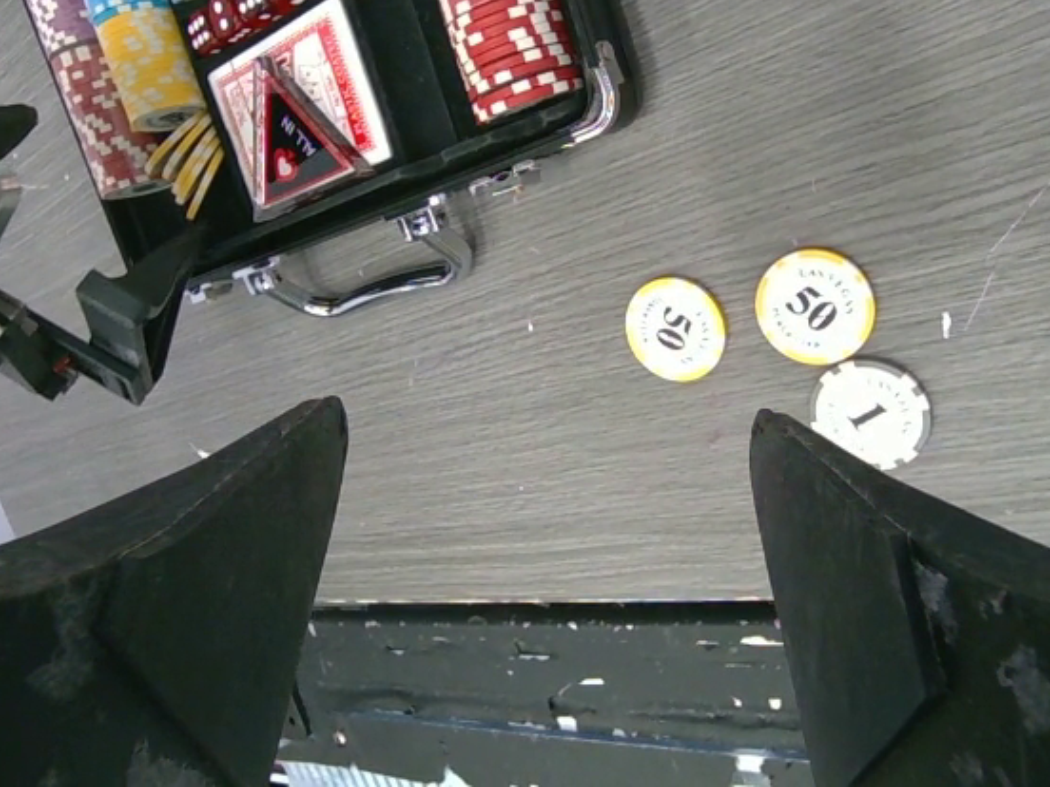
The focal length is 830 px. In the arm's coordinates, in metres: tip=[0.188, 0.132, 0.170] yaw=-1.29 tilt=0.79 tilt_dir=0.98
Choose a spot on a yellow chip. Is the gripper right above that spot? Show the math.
Yellow chip: at (813, 297)
Spot straight below the gripper: (806, 266)
Gap right in the image ≈ 0.002 m
Gap up in the image ≈ -0.010 m
Image right, in the arm's axes = (cos(yaw), sin(yaw)) = (cos(-1.29), sin(-1.29)) = (0.277, -0.961)
Image up, in the arm's axes = (-sin(yaw), cos(yaw)) = (0.961, 0.277)
Move = gap right × image right + gap up × image up = 0.002 × (0.277, -0.961) + (-0.010) × (0.961, 0.277) = (-0.009, -0.005) m
New position = tip + move = (0.188, 0.132) + (-0.009, -0.005) = (0.179, 0.127) m
Length of the move = √((-0.009)² + (-0.005)²) = 0.010 m
Lined up (within 0.02 m)? 0.010 < 0.02, so yes
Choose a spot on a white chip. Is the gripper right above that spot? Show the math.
White chip: at (674, 312)
Spot straight below the gripper: (806, 266)
Gap right in the image ≈ -0.047 m
Gap up in the image ≈ -0.024 m
Image right, in the arm's axes = (cos(yaw), sin(yaw)) = (cos(-1.29), sin(-1.29)) = (0.277, -0.961)
Image up, in the arm's axes = (-sin(yaw), cos(yaw)) = (0.961, 0.277)
Move = gap right × image right + gap up × image up = -0.047 × (0.277, -0.961) + (-0.024) × (0.961, 0.277) = (-0.036, 0.039) m
New position = tip + move = (0.188, 0.132) + (-0.036, 0.039) = (0.152, 0.171) m
Length of the move = √((-0.036)² + 0.039²) = 0.053 m
Lined up (within 0.02 m)? 0.053 ≥ 0.02, so no
